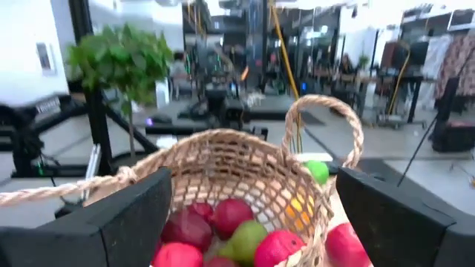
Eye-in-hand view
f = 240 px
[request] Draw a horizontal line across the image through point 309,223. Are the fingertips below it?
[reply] No.
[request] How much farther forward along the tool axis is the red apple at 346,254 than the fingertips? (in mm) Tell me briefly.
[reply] Around 209mm forward.
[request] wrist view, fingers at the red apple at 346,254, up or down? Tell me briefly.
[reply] Should be down.
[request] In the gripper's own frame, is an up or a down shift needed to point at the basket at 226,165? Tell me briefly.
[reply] It's down.
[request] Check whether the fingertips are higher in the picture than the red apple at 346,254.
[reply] Yes.
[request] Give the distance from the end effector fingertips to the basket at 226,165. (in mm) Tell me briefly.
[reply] Looks like 381mm.
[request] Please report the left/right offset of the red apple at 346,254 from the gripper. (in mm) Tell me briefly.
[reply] Roughly 175mm to the right for the red apple at 346,254.
